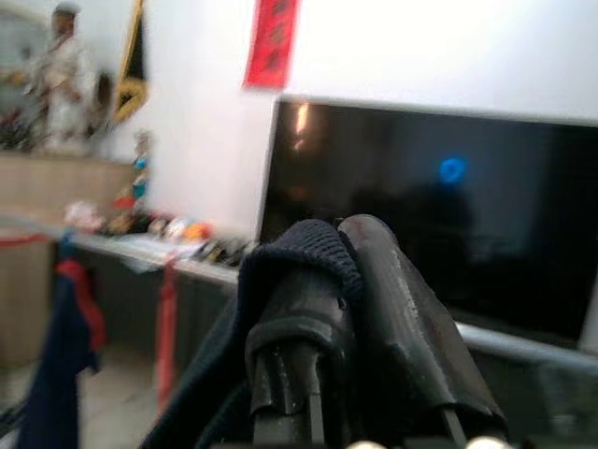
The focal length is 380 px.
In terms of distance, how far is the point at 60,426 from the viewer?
0.861 meters

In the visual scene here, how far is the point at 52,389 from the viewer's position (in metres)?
0.842

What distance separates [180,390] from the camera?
84mm

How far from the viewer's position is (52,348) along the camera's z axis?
82.7 centimetres

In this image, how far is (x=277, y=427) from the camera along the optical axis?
0.071 meters

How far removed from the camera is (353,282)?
0.221ft

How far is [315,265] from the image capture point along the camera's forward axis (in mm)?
68
